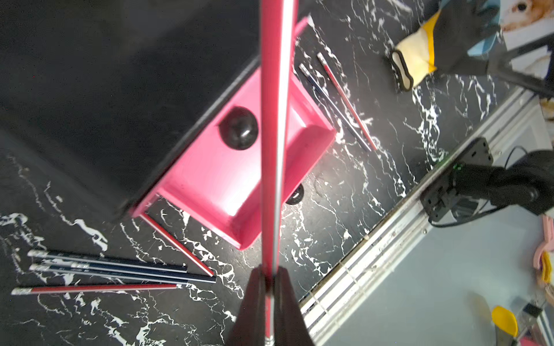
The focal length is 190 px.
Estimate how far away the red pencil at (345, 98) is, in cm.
31.6
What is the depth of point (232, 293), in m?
0.32
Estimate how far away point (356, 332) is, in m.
0.39
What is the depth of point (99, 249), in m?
0.26
